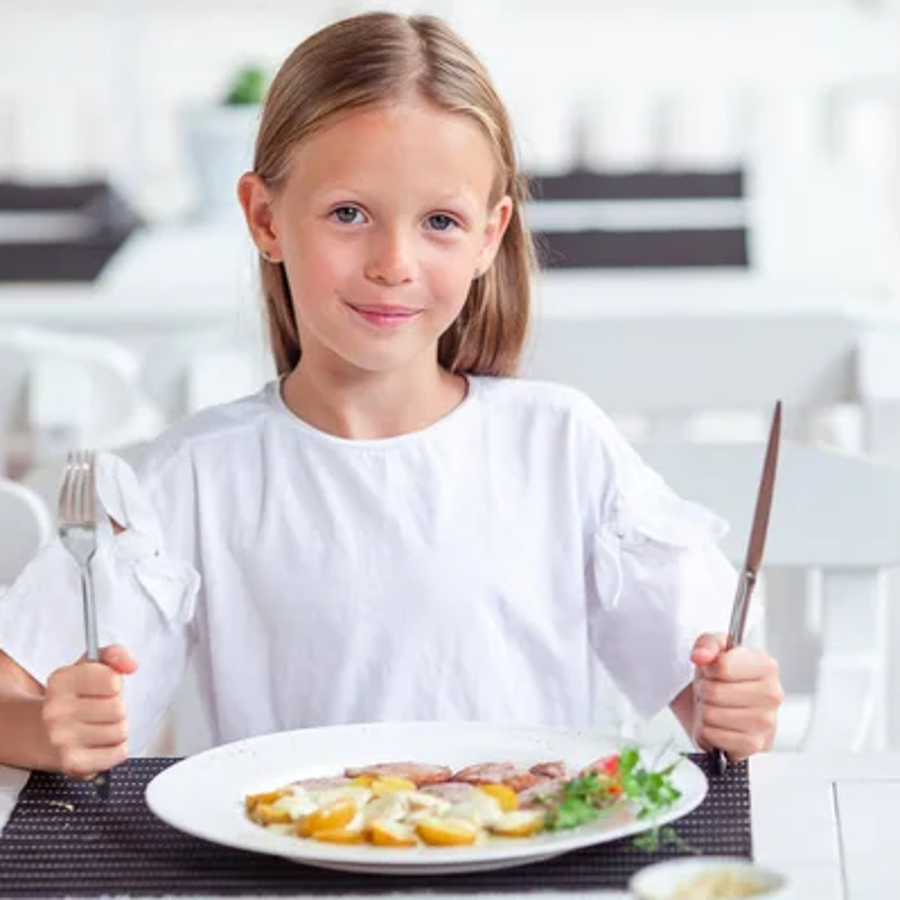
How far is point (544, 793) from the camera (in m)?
1.834
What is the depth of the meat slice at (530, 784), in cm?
185.7
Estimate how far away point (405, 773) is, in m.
1.882
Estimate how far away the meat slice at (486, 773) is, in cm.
187.6
